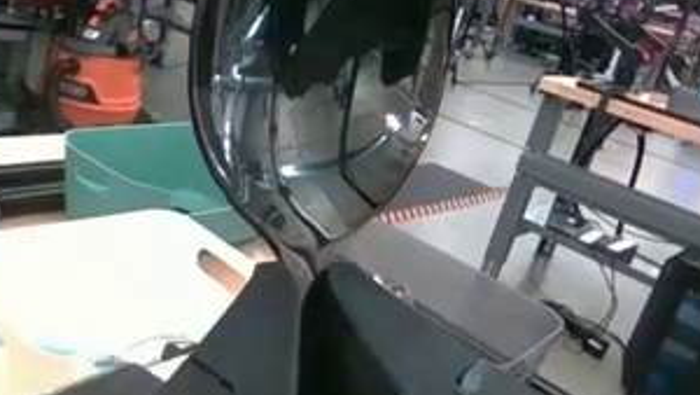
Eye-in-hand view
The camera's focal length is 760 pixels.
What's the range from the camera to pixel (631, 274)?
2.990 m
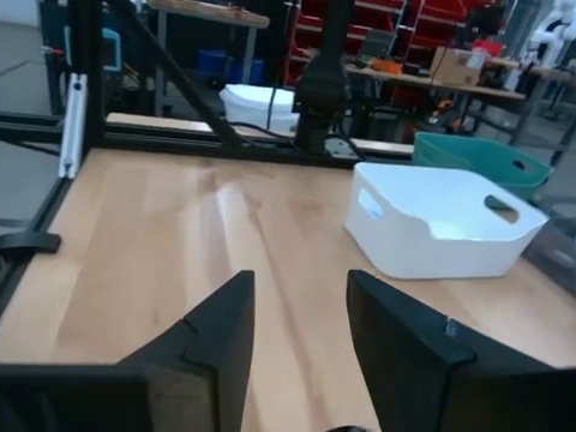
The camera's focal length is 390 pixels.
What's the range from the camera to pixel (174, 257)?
0.382 m
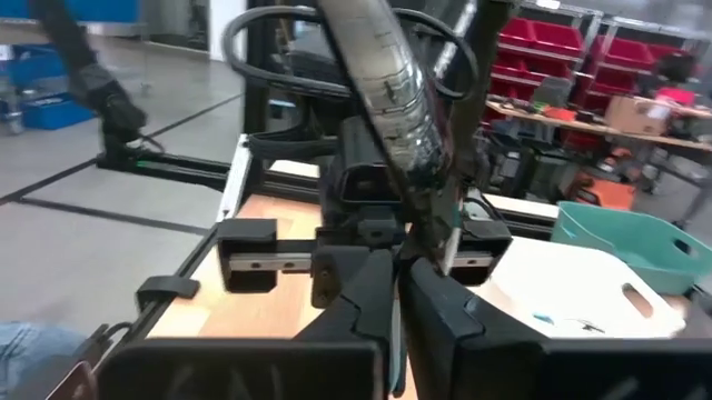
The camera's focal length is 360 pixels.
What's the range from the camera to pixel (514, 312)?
0.359 m
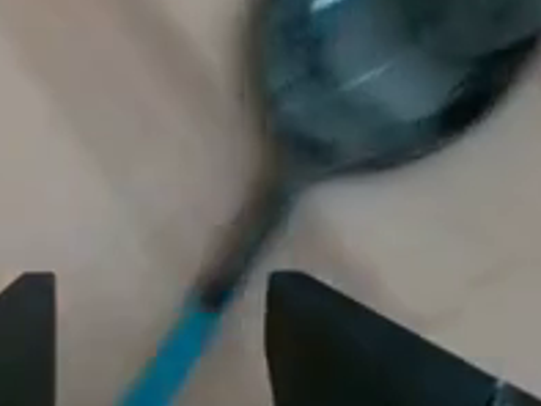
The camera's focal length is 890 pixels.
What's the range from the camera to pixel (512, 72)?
0.135 m
